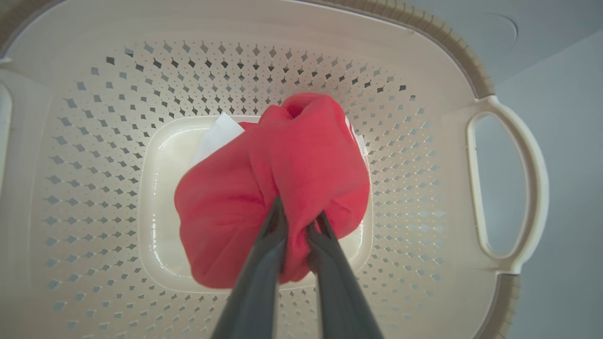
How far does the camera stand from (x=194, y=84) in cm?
21.4

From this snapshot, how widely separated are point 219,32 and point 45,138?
0.139 m

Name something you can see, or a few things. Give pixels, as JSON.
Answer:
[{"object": "basket", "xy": [470, 66]}, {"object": "red clothes", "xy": [263, 179]}]

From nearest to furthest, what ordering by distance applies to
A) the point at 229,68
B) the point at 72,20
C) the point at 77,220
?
the point at 72,20
the point at 77,220
the point at 229,68

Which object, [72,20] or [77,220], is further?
[77,220]

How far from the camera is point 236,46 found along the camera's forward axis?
184mm

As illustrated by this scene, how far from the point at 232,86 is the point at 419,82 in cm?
16.7

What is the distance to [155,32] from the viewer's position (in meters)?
0.161

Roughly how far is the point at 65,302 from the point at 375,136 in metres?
0.259

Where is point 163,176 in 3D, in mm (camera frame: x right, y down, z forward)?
(-143, -6, 236)

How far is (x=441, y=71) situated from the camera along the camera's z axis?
0.154 metres

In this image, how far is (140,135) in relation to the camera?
0.229 metres

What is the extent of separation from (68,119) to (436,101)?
269 millimetres

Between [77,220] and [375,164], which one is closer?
[77,220]

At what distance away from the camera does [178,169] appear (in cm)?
24.1

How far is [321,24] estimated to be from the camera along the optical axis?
17.1cm

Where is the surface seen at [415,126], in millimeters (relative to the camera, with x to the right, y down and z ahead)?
(92, -45, 184)

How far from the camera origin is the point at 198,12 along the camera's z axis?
0.154 m
